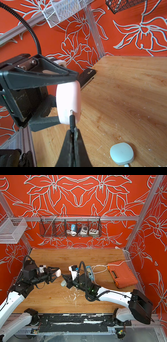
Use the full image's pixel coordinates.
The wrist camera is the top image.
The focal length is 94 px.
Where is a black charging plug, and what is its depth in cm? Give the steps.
Position in the image: (71, 119)
Endpoints: (71, 110), (73, 132)
Apparent size = √((73 − 71)² + (132 − 110)²) = 22 px
Real size ≈ 2.4 cm
Distance = focal length × real size ÷ apparent size = 94 × 2.4 ÷ 22 = 10.3 cm
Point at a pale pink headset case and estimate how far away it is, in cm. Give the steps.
Position in the image: (68, 98)
Endpoints: (67, 82), (68, 124)
Apparent size = √((68 − 67)² + (124 − 82)²) = 42 px
Real size ≈ 4.9 cm
Distance = focal length × real size ÷ apparent size = 94 × 4.9 ÷ 42 = 11.0 cm
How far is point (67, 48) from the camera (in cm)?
65.3
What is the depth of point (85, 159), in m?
0.061
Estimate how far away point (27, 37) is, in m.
0.515
